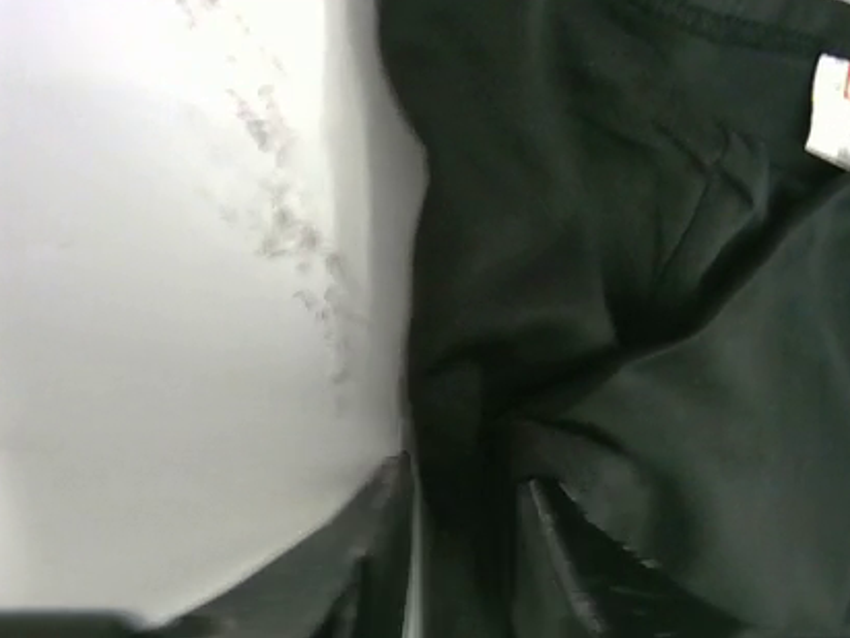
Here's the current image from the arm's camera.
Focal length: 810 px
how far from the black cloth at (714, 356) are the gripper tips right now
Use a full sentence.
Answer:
The black cloth at (714, 356) is located 0.069 metres from the end effector's fingertips.
